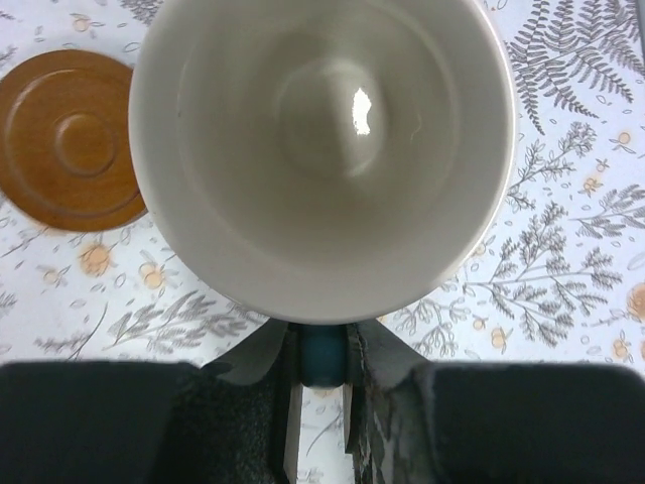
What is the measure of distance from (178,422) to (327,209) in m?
0.097

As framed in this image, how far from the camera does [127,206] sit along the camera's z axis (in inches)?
9.53

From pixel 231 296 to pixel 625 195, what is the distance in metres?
0.316

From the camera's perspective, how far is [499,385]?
0.033 meters

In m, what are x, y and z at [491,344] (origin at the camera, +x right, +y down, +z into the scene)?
(0.120, 0.071, 0.286)

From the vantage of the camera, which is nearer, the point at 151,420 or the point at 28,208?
the point at 151,420

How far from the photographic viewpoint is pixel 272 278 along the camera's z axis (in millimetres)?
98

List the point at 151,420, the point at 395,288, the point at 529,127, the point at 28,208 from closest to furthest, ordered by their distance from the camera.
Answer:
the point at 151,420 → the point at 395,288 → the point at 28,208 → the point at 529,127

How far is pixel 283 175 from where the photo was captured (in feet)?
0.440

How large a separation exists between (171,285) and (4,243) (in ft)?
0.348

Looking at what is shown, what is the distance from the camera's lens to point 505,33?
26.9 cm

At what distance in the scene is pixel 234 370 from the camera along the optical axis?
0.072 m

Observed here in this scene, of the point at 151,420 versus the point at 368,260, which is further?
the point at 368,260

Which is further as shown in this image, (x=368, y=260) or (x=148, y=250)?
(x=148, y=250)

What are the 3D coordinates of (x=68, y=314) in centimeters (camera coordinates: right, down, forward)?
(-16.8, 4.4, 25.4)

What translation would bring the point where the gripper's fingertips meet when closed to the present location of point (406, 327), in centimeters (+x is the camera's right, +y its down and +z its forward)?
(5.7, 3.8, 12.9)

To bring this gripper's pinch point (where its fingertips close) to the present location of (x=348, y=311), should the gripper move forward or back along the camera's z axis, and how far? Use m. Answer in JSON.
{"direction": "back", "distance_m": 0.053}

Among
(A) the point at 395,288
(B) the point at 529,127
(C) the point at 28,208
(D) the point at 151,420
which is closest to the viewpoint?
(D) the point at 151,420

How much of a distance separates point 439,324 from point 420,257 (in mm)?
199

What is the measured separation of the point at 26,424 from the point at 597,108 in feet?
1.150

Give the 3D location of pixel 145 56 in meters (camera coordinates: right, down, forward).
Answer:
(-0.037, -0.039, 0.080)

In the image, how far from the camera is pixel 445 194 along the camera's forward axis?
100mm

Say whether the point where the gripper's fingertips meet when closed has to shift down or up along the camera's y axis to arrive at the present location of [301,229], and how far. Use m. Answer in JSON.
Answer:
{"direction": "up", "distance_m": 0.023}

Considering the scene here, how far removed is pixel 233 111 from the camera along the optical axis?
111 millimetres

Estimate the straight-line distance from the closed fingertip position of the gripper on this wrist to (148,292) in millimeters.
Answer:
159

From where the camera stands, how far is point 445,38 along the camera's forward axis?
0.305 feet

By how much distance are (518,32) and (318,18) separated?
0.224m
